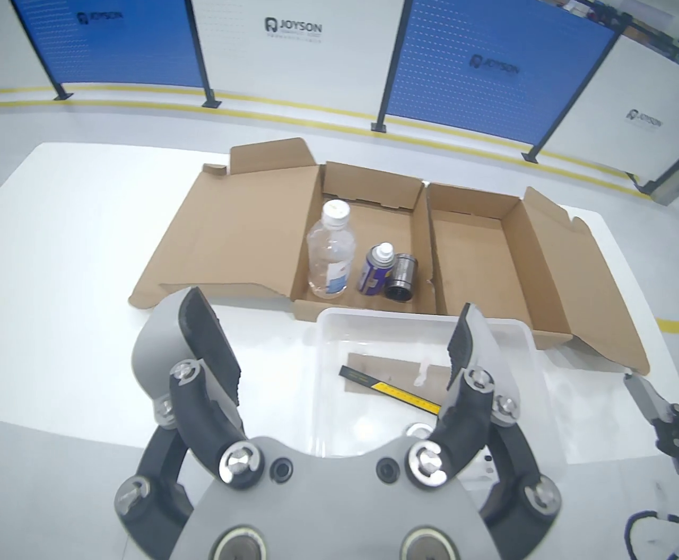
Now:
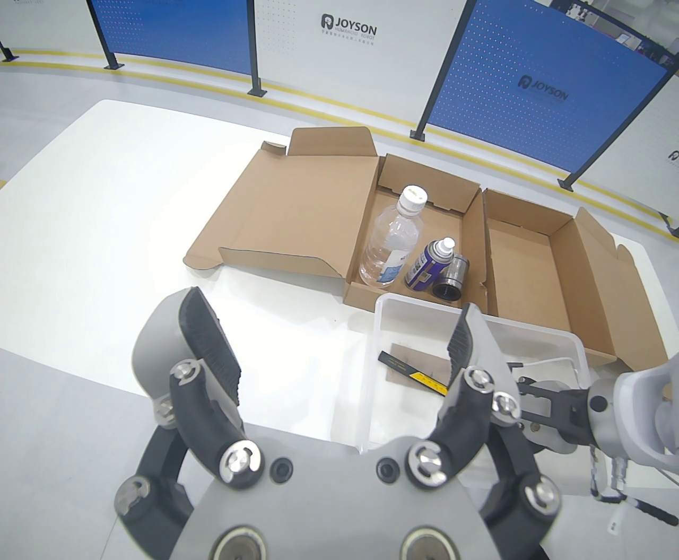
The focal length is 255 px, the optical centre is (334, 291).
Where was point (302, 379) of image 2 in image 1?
[260, 403]
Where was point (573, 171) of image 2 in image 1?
[535, 142]
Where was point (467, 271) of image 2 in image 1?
[416, 270]
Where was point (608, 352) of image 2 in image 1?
[563, 331]
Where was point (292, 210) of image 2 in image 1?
[235, 232]
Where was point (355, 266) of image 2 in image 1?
[304, 280]
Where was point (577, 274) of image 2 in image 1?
[529, 255]
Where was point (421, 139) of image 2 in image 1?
[382, 130]
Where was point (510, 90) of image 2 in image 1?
[462, 72]
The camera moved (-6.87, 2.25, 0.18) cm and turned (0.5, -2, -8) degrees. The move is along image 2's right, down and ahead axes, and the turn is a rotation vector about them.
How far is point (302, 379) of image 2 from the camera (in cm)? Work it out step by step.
In image 1: (260, 403)
Lens distortion: small
Corrected for the turn = (260, 403) rotated by (-0.5, 2, 8) degrees = (254, 394)
Shift in x = 254 − 302 = -48 px
Pixels from centre = 254 − 334 = -80 px
Depth = (focal length × move right − pixels from centre × move ahead) ÷ shift = (255 × (-6.87) − (-80) × 0.18) ÷ (-48) = (-1751.85 − (-14.4)) ÷ (-48) = -1737.45 ÷ (-48) = 36.2 cm
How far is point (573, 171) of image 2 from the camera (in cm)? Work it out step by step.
In image 1: (535, 142)
Lens distortion: too large to triangulate
Depth by eye ≈ 212.9 cm
